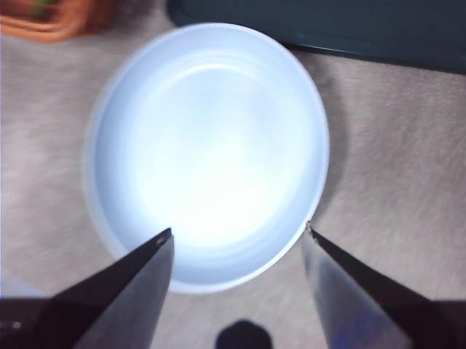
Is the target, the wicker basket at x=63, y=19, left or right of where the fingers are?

Left

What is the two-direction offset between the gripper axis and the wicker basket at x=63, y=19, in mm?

Left 136 millimetres and up 91 millimetres

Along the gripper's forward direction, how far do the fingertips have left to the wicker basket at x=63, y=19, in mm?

176 millimetres

